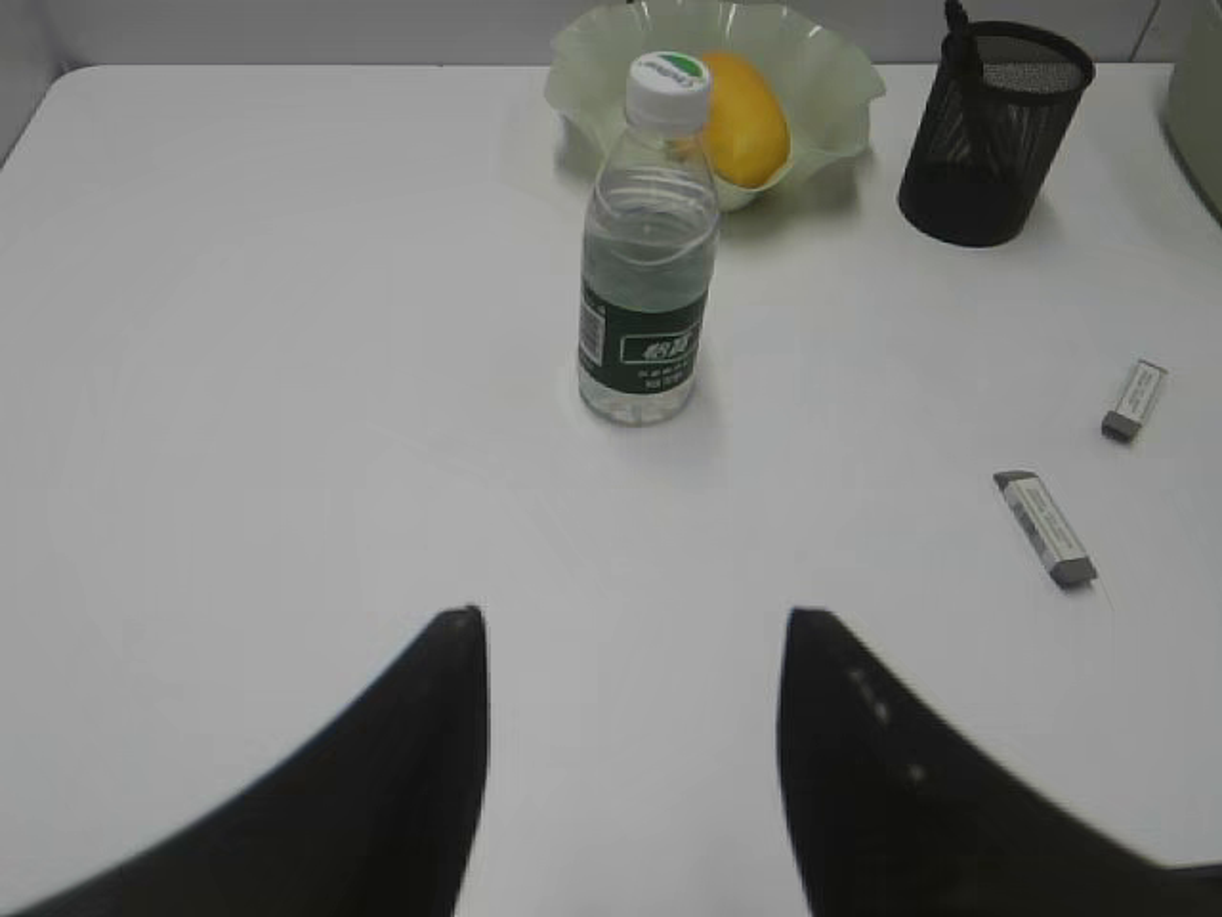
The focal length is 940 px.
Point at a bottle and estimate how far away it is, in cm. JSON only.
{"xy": [648, 249], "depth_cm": 38.4}
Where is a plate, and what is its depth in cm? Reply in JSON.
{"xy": [831, 88], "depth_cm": 60.9}
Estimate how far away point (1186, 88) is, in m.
0.634
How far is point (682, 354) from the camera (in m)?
0.432
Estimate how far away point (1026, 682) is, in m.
0.381
